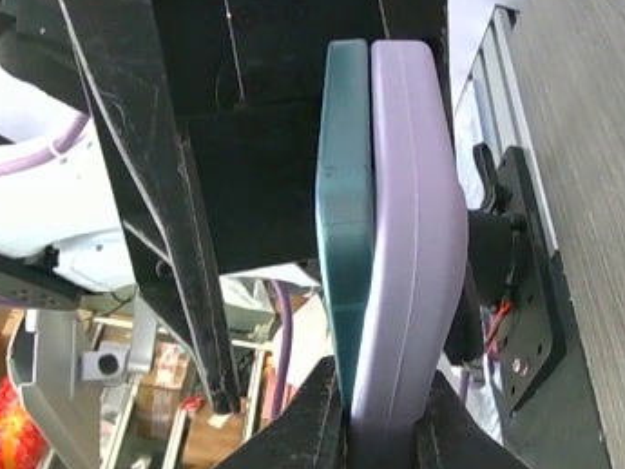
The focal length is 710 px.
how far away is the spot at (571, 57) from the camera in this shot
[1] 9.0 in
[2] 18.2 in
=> 2
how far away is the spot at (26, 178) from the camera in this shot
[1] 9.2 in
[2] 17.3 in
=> 2
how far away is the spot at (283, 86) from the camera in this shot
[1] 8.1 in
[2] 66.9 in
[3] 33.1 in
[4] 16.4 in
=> 1
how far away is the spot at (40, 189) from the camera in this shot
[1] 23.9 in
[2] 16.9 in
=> 2
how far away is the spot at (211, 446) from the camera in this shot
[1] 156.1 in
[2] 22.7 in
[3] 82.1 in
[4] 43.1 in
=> 1
